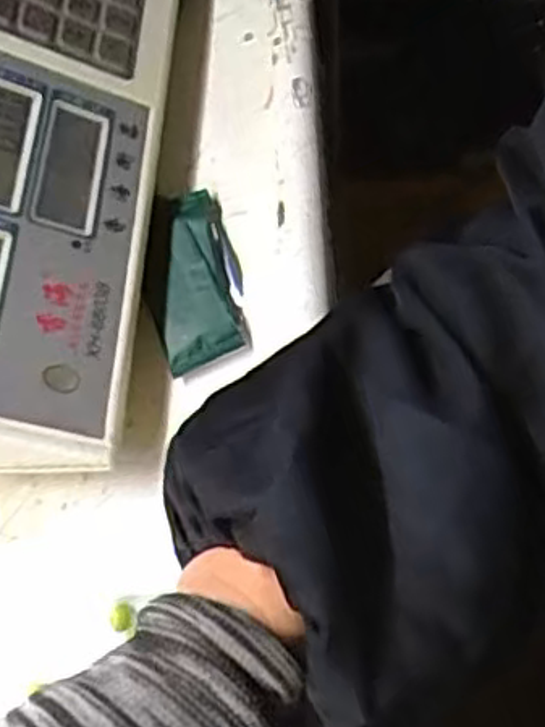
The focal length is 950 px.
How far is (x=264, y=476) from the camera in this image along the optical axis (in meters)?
0.275

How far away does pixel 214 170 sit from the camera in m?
0.506

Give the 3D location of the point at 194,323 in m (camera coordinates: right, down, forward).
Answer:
(-0.037, -0.020, 0.459)

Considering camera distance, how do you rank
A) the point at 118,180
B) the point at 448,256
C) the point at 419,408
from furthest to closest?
the point at 118,180
the point at 448,256
the point at 419,408

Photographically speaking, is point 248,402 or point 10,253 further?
point 10,253

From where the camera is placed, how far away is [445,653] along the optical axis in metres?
0.277

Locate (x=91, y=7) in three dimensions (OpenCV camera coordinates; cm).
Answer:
(-9.3, -18.3, 49.1)

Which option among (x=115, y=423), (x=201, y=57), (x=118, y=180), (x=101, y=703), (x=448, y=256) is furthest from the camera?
(x=201, y=57)

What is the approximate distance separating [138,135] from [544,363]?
25.4 cm

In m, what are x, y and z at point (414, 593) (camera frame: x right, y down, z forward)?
(0.042, 0.067, 0.277)

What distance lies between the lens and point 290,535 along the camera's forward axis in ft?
0.856

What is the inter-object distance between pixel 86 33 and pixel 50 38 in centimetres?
1.8

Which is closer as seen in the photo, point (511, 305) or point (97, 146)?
point (511, 305)

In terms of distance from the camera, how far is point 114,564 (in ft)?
1.474

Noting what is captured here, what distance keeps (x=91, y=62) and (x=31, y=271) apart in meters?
0.124

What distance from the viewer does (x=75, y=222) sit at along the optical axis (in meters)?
0.445

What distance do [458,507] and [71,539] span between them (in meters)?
0.224

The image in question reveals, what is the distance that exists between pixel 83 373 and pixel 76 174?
0.099 metres

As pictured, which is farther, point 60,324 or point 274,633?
point 60,324

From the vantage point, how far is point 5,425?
0.398 meters

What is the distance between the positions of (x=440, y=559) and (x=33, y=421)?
0.194 metres

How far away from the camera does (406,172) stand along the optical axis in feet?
3.243

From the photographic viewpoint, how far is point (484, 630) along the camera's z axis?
0.284 meters
